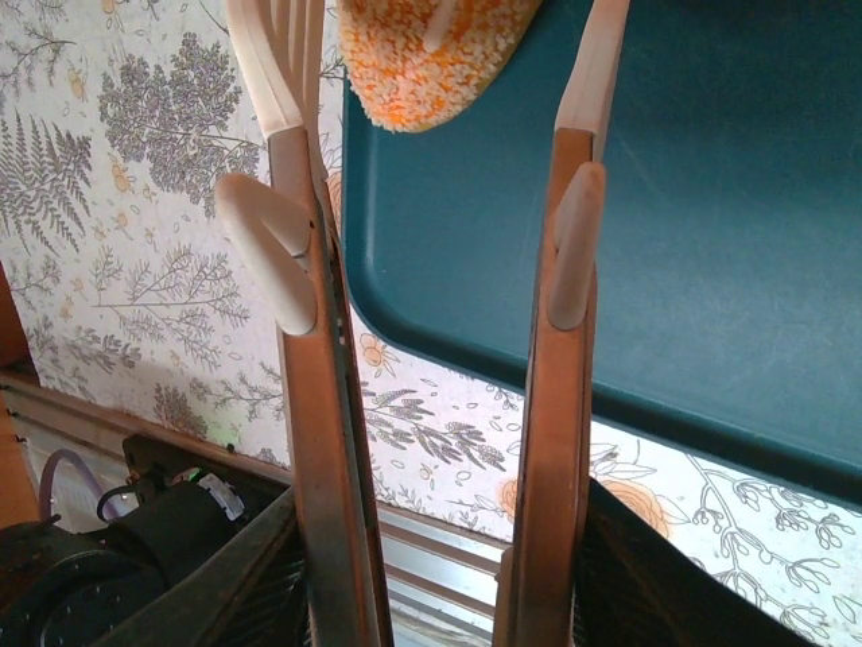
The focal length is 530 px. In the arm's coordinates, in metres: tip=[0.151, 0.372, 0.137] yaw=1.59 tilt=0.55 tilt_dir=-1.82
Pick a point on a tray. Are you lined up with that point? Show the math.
Tray: at (713, 202)
Spot straight below the gripper: (444, 504)
Offset right in the picture: about 0.030 m
Offset up in the picture: about 0.043 m
Picture right, in the arm's axes = (cos(yaw), sin(yaw)) = (cos(1.59), sin(1.59)) = (-0.019, 1.000)
Picture up, in the arm's axes = (-sin(yaw), cos(yaw)) = (-1.000, -0.019)
Move = offset right * picture right + offset up * picture up = 0.030 * (-0.019, 1.000) + 0.043 * (-1.000, -0.019) = (-0.044, 0.029) m
New position = tip + move = (0.151, 0.372) + (-0.044, 0.029) = (0.107, 0.401) m
Length of the move = sqrt((-0.044)^2 + 0.029^2) = 0.053 m
Lined up (within 0.02 m)? 0.053 >= 0.02, so no
